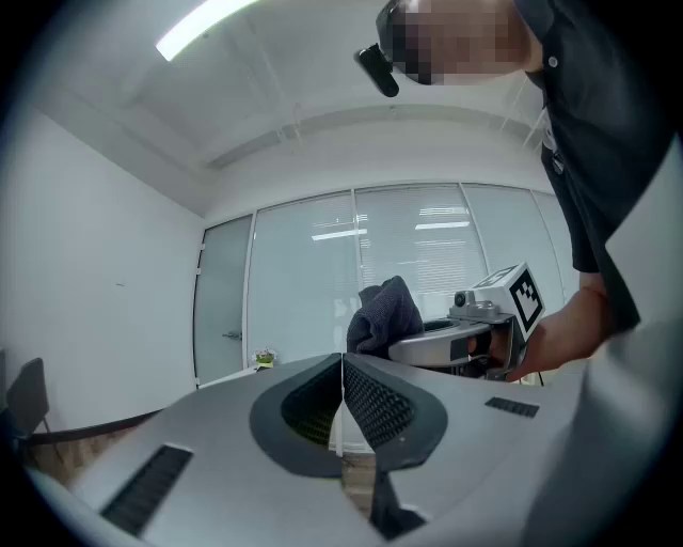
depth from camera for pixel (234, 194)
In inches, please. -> ~69 inches
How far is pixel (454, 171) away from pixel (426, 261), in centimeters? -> ~101 centimeters
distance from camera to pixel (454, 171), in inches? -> ~48 inches
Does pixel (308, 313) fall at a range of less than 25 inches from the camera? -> no
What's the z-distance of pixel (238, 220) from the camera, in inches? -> ~65 inches
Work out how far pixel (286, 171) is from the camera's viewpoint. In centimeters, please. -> ~163 centimeters
